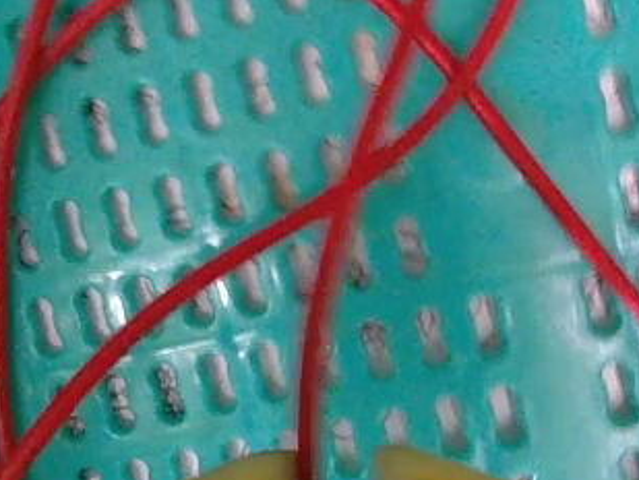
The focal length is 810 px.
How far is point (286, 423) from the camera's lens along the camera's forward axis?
0.139 m

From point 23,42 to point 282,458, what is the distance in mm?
81

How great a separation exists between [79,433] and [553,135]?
0.094m

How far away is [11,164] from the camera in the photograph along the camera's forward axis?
0.132 m

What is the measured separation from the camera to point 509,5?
0.122 meters

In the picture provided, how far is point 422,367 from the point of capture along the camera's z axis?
0.134 meters

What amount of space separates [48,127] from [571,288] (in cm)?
8.9

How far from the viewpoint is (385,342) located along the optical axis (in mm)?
134

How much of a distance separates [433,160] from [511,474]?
54 millimetres

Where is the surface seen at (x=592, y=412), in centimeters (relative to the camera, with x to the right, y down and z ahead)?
(4.4, 2.8, 13.3)

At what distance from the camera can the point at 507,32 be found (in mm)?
123

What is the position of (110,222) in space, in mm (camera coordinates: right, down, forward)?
(-35, -3, 135)

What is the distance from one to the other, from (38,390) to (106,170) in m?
0.040

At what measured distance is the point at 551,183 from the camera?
0.125 meters

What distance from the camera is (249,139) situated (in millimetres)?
130

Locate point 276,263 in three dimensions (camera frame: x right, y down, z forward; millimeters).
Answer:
(-7, 4, 134)

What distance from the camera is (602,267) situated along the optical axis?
12.6 cm

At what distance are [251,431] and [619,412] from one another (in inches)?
2.39
